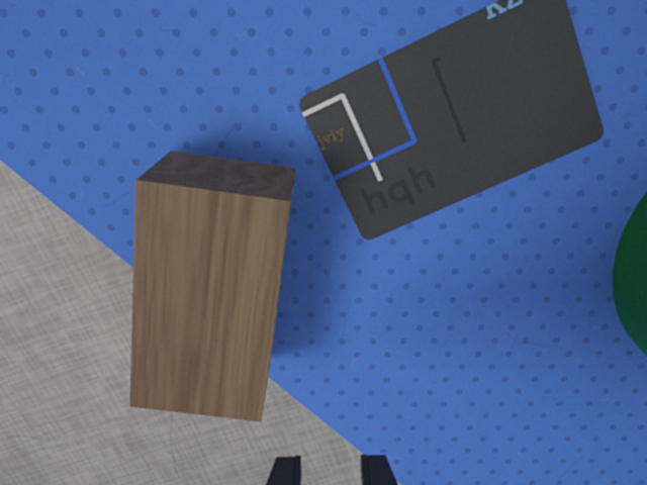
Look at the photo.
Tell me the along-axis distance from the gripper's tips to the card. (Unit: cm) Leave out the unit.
6.4
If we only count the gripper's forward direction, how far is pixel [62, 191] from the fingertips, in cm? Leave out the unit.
6.5
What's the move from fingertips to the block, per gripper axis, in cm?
left: 3.5, up: 3.9, forward: 2.8
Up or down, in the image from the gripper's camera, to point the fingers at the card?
up
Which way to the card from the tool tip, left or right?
right
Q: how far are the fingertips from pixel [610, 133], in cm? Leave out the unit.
13.6
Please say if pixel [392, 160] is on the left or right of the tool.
right
